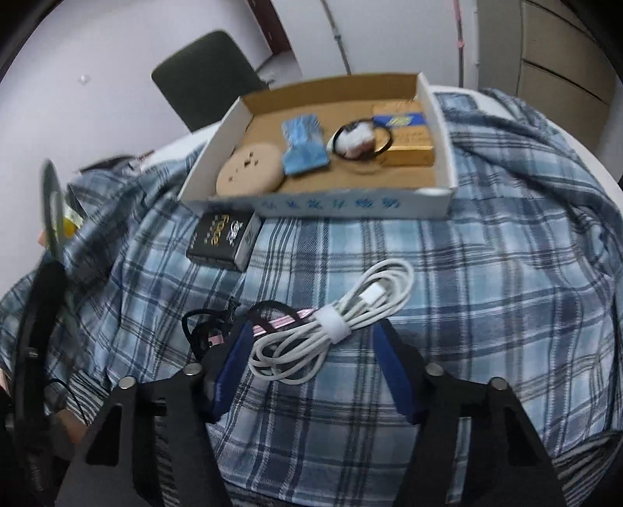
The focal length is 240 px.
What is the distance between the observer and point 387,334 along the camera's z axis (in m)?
0.10

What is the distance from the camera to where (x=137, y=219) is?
25.2 centimetres

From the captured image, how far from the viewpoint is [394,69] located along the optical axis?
2.896ft

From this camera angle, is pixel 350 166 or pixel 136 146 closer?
pixel 350 166

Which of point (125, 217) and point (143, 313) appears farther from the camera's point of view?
point (125, 217)

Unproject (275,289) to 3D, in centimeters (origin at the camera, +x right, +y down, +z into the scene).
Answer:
(-2.7, 2.2, 18.0)

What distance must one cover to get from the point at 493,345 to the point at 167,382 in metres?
0.18

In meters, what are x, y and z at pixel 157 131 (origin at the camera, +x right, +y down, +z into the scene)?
(-1.260, -1.064, 1.469)

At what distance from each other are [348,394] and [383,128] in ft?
0.73

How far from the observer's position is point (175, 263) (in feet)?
0.73

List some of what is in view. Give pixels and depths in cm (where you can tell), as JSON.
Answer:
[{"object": "gold box", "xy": [407, 137], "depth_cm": 18.0}, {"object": "coiled white cable", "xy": [331, 320]}, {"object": "shallow cardboard box", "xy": [351, 205], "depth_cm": 17.0}, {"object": "plaid cloth", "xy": [467, 312], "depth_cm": 13.3}, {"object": "round cork disc", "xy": [249, 174], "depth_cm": 22.5}, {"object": "blue packet", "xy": [302, 146], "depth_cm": 19.8}]

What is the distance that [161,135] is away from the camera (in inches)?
59.53

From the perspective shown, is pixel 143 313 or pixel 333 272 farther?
pixel 143 313

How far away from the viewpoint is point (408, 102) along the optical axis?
204 mm

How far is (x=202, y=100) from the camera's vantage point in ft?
2.47

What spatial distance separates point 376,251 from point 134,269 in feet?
0.87

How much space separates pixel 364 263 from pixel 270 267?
0.240 feet

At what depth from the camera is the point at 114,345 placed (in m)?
0.20
